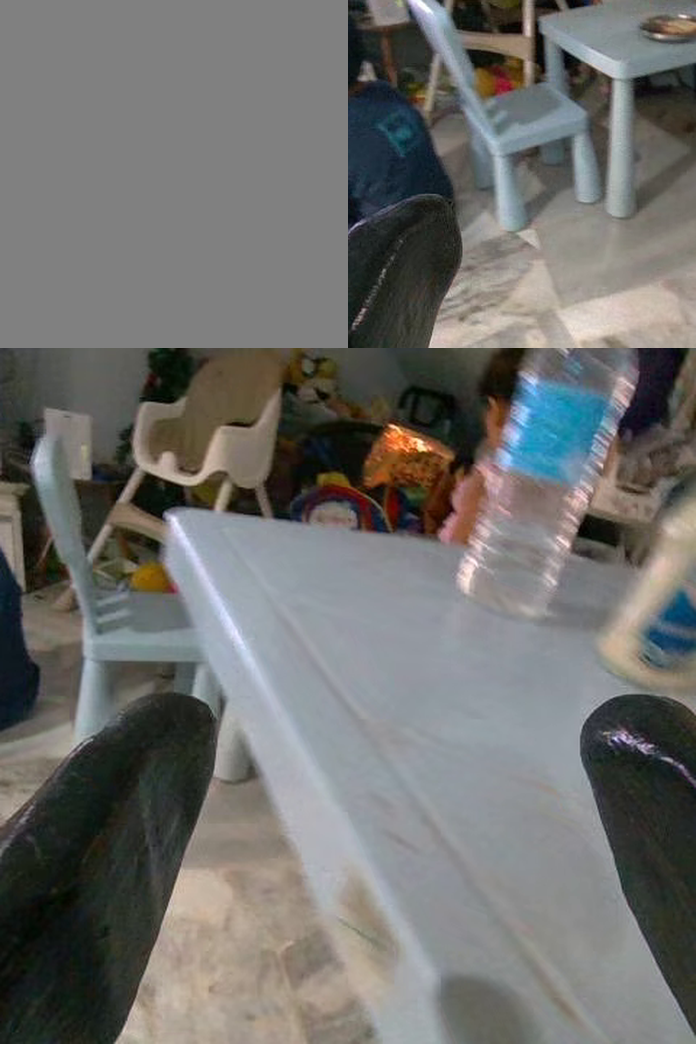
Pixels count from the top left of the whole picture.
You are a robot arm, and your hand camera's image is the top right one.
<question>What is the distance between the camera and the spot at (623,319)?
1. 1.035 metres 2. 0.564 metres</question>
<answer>1</answer>
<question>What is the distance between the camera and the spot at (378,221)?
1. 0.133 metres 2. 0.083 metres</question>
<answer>2</answer>
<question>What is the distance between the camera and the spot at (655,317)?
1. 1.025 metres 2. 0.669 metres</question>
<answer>1</answer>
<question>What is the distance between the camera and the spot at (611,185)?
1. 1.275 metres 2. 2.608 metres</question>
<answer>1</answer>
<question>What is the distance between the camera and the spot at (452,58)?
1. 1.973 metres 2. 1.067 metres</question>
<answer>2</answer>
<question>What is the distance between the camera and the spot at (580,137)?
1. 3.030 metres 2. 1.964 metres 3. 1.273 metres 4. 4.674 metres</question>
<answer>3</answer>
